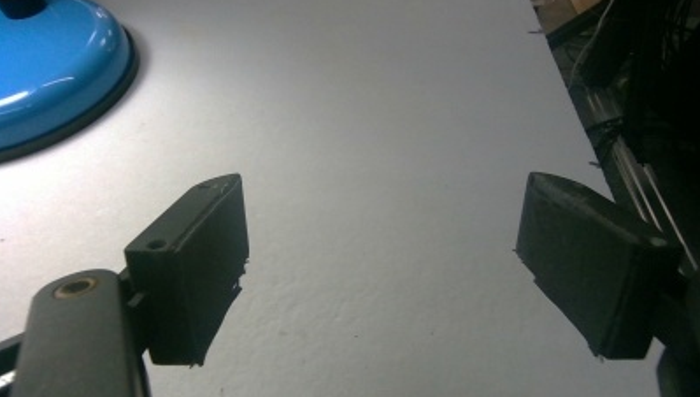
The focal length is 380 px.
> Which of these is closer to the viewer: the spot at (485, 148) or the spot at (560, 238)? Answer in a sentence.
Out of the spot at (485, 148) and the spot at (560, 238), closest to the camera is the spot at (560, 238).
> For this image, determine the depth of the spot at (186, 188). Use centimeters. Answer in a sentence.
The distance from the camera to the spot at (186, 188) is 18.6 centimeters.
> camera-to-spot at (699, 222) minus camera-to-spot at (134, 148) in centimeters? Answer in a sentence.
Measured from the camera, the spot at (699, 222) sits behind the spot at (134, 148) by 80.3 centimeters.
